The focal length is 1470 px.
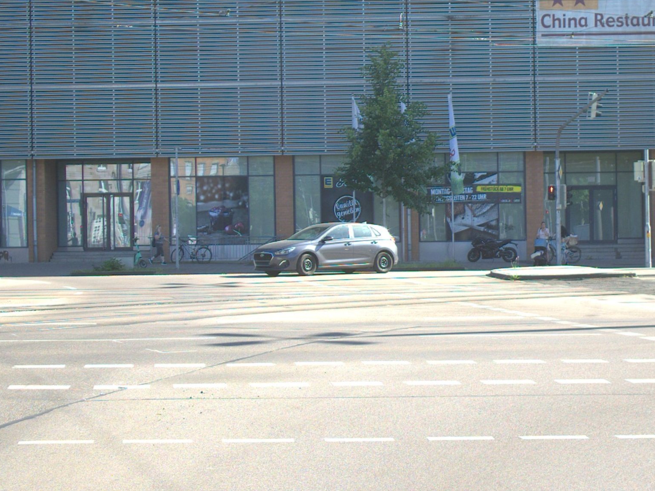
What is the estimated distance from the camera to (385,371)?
1429 cm

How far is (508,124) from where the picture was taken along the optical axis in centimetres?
6212

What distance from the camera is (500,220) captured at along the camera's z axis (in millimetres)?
62749

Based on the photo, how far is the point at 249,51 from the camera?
6254cm

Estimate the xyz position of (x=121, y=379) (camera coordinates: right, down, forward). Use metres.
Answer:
(-1.93, 1.25, 13.80)

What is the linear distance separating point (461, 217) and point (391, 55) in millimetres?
7482

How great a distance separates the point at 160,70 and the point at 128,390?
167 ft

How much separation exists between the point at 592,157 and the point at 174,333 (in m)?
47.9

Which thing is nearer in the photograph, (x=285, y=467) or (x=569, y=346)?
(x=285, y=467)

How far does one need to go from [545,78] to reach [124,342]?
46643 millimetres

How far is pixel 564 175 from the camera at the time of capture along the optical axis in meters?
64.7

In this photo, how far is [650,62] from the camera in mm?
61771

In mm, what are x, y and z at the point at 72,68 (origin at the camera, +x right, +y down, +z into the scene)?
(-10930, -7551, 63081)

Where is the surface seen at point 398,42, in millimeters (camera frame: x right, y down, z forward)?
(2997, -8581, 62438)

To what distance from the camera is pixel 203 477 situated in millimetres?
8811

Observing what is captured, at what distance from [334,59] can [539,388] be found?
50.1m

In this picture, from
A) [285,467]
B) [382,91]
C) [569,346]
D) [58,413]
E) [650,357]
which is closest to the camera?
[285,467]

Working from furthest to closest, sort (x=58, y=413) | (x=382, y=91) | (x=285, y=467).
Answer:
(x=382, y=91)
(x=58, y=413)
(x=285, y=467)

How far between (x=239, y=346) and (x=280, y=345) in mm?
499

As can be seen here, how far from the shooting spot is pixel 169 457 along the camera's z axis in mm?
9486

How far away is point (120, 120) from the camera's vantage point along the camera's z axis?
2477 inches

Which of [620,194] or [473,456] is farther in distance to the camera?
[620,194]

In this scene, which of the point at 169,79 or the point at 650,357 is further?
the point at 169,79
